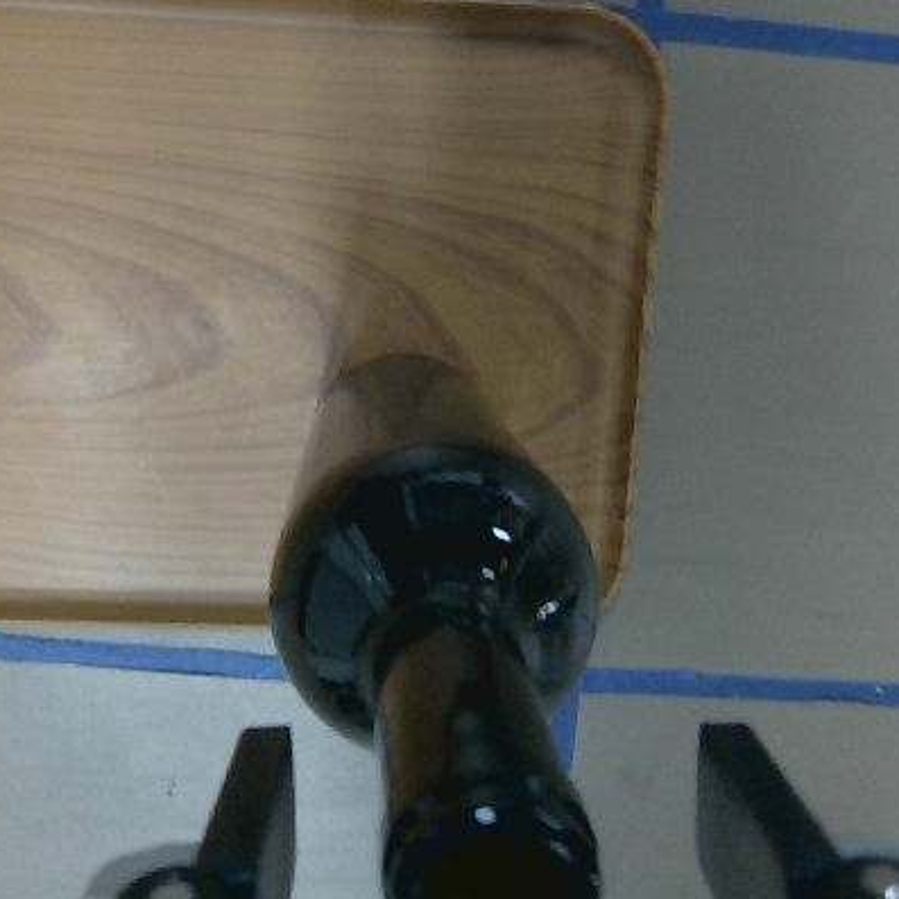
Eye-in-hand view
Looking down the gripper's axis, the fingertips are behind the wooden tray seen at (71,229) by 21.0 cm.
Relative to where the jaws point in the wrist view, the wooden tray is 9.5 cm up.
Measured left/right from the fingertips, the wooden tray sits 12.9 cm left.
